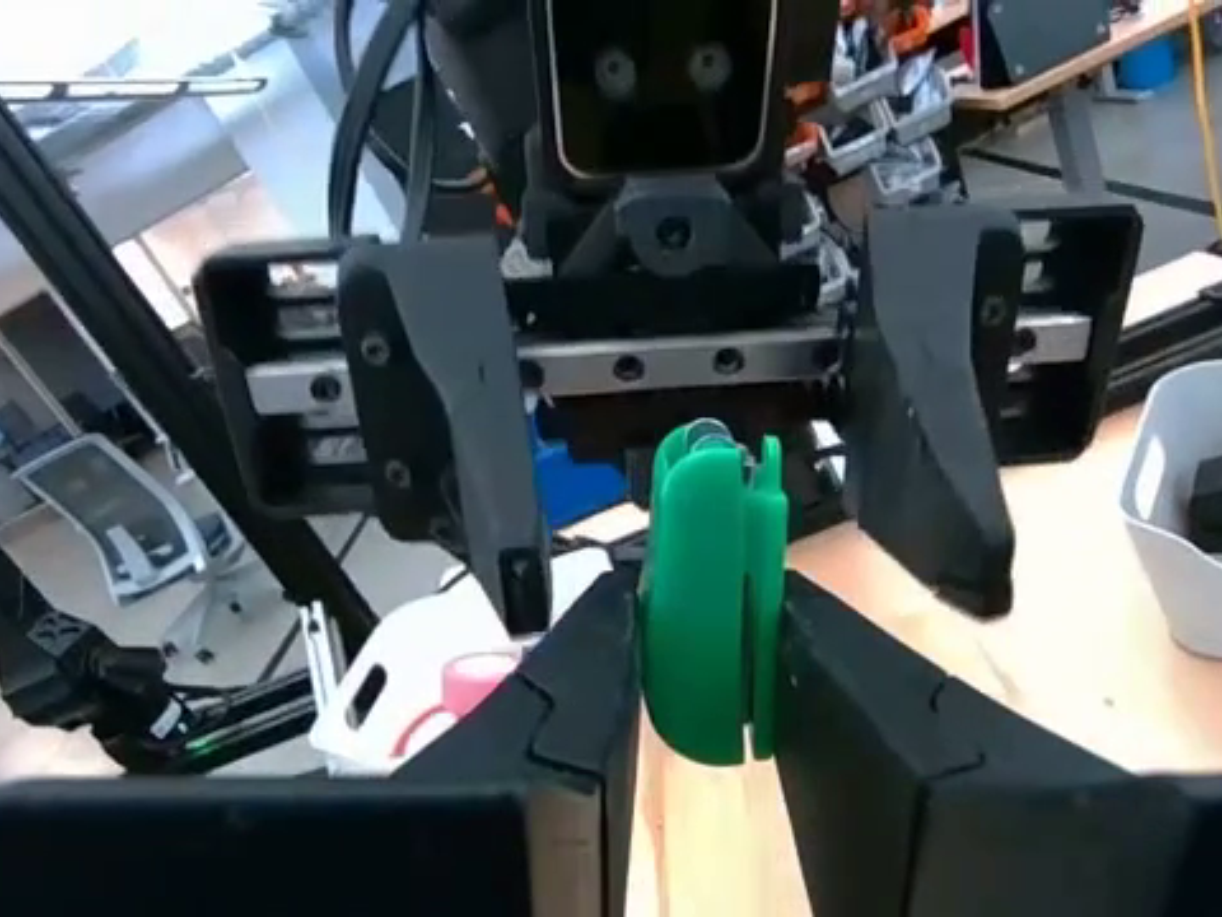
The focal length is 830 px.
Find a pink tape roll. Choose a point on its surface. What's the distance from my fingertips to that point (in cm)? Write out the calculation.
Where the fingertips would meet: pixel (697, 604), depth ≈ 10.9 cm
Pink tape roll: pixel (464, 671), depth ≈ 56.0 cm
Ahead = object depth - fingertip depth = 56.0 - 10.9 = 45.1 cm
Right of the fingertips ≈ -11.5 cm
Down from the fingertips ≈ 12.2 cm
Straight-line distance = √(ahead² + right² + down²) = √(45.1² + (-11.5)² + 12.2²) = 48.1 cm
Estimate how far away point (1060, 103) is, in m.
2.15
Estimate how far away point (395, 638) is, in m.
0.60
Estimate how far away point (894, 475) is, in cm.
12.7
